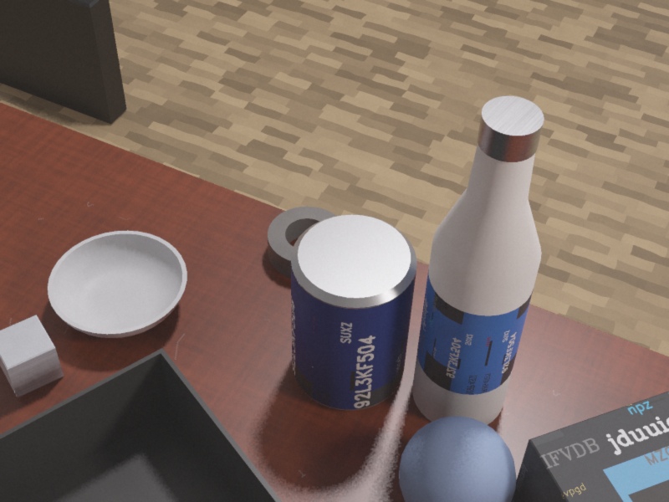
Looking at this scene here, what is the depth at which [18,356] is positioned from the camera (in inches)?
24.45

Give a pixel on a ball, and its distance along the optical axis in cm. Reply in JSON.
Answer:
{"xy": [457, 463], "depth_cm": 53.9}

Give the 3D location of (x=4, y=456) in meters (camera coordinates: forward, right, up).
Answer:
(0.556, -0.185, -0.115)

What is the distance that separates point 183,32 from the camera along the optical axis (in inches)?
81.84

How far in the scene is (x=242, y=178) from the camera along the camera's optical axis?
1777mm

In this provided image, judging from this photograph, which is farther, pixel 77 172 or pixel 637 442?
pixel 77 172

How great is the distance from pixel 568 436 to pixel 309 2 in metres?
1.751

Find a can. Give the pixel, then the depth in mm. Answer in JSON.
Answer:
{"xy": [350, 310], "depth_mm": 560}

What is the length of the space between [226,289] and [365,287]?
0.170 m

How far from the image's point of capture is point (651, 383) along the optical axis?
2.156ft

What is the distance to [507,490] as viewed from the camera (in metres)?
0.547

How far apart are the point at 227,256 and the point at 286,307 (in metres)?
0.065

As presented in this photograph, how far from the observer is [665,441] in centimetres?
54.5

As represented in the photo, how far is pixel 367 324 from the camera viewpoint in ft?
1.869

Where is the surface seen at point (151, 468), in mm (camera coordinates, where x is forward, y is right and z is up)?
(602, -111, -132)

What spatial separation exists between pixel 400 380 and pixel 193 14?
1628 mm

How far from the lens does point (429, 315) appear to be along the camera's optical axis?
0.575m

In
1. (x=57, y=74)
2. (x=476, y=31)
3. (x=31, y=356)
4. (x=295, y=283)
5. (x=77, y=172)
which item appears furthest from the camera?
(x=476, y=31)

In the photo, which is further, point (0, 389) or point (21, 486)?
point (0, 389)
